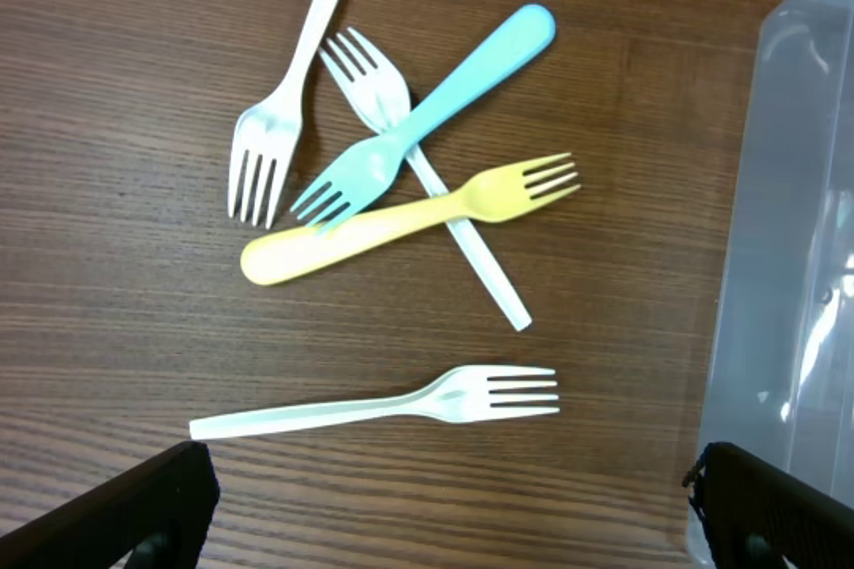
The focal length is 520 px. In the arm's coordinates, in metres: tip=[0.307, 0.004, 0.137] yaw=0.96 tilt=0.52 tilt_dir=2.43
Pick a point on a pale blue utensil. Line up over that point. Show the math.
Pale blue utensil: at (356, 180)
Where the gripper would land: (439, 377)
Gap right in the image ~ -0.038 m
Gap up in the image ~ 0.089 m
Image right, in the arm's axes = (cos(yaw), sin(yaw)) = (cos(0.96), sin(0.96)) = (0.574, 0.819)
Image up, in the arm's axes = (-sin(yaw), cos(yaw)) = (-0.819, 0.574)
Move = gap right * image right + gap up * image up = -0.038 * (0.574, 0.819) + 0.089 * (-0.819, 0.574) = (-0.095, 0.020) m
Goal = tip + move = (0.307, 0.004) + (-0.095, 0.020) = (0.212, 0.024) m
Distance to move = sqrt((-0.095)**2 + 0.020**2) = 0.097 m
Lined up before moving (within 0.02 m)? 0.097 >= 0.02, so no
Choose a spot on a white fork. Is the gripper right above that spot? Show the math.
White fork: at (457, 400)
Where the gripper would land: (439, 377)
Gap right in the image ~ 0.009 m
Gap up in the image ~ -0.011 m
Image right, in the arm's axes = (cos(yaw), sin(yaw)) = (cos(0.96), sin(0.96)) = (0.574, 0.819)
Image up, in the arm's axes = (-sin(yaw), cos(yaw)) = (-0.819, 0.574)
Move = gap right * image right + gap up * image up = 0.009 * (0.574, 0.819) + (-0.011) * (-0.819, 0.574) = (0.014, 0.001) m
Goal = tip + move = (0.307, 0.004) + (0.014, 0.001) = (0.321, 0.005) m
Distance to move = sqrt(0.014**2 + 0.001**2) = 0.014 m
Lined up (within 0.02 m)? 0.014 < 0.02, so yes
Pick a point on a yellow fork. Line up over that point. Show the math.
Yellow fork: at (290, 253)
Where the gripper would land: (439, 377)
Gap right in the image ~ -0.069 m
Gap up in the image ~ 0.057 m
Image right, in the arm's axes = (cos(yaw), sin(yaw)) = (cos(0.96), sin(0.96)) = (0.574, 0.819)
Image up, in the arm's axes = (-sin(yaw), cos(yaw)) = (-0.819, 0.574)
Move = gap right * image right + gap up * image up = -0.069 * (0.574, 0.819) + 0.057 * (-0.819, 0.574) = (-0.086, -0.024) m
Goal = tip + move = (0.307, 0.004) + (-0.086, -0.024) = (0.221, -0.020) m
Distance to move = sqrt((-0.086)**2 + (-0.024)**2) = 0.089 m
Lined up before moving (within 0.02 m)? 0.089 >= 0.02, so no
